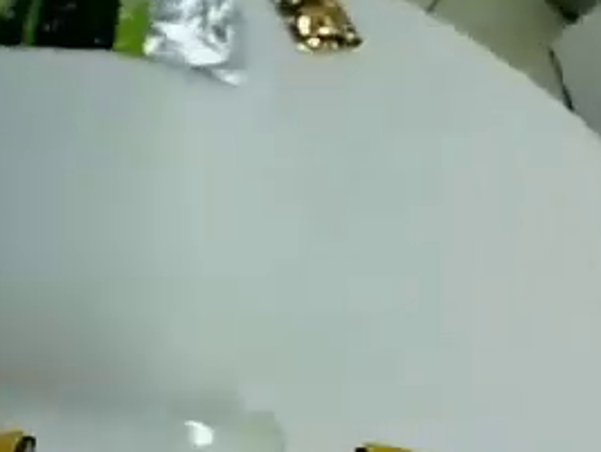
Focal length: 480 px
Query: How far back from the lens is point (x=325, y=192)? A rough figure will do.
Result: 28 centimetres
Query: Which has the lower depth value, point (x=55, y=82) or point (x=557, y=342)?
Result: point (x=55, y=82)
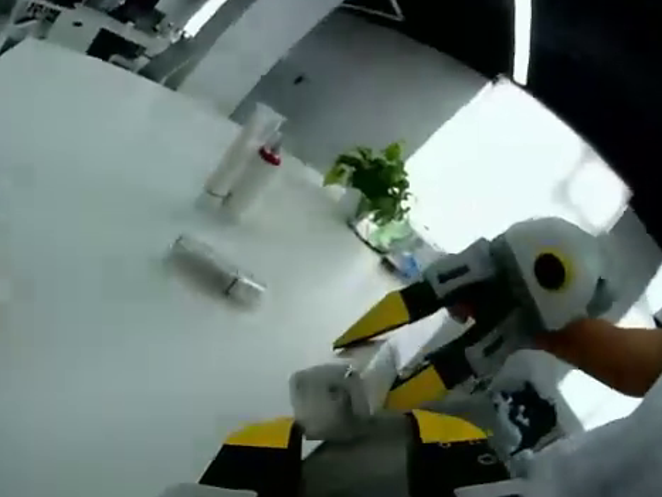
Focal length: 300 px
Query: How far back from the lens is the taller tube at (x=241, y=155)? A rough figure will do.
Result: 41 centimetres
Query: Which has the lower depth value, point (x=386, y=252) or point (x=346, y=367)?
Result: point (x=346, y=367)
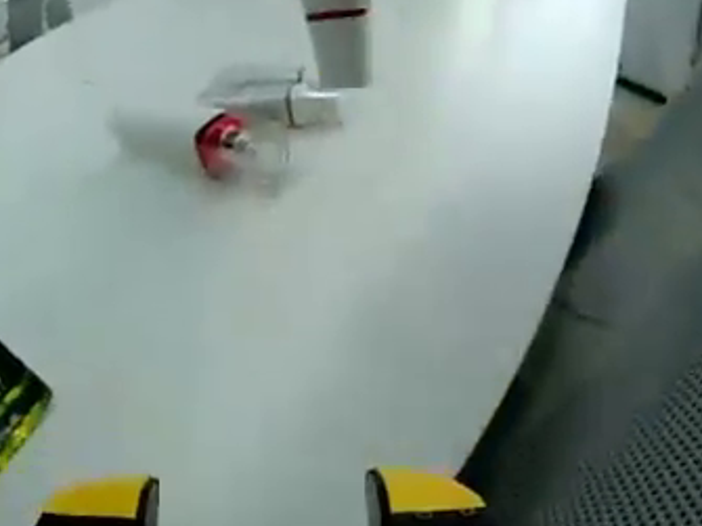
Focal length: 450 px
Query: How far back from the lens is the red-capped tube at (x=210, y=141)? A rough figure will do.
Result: 27 centimetres
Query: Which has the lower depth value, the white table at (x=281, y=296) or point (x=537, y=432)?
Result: point (x=537, y=432)
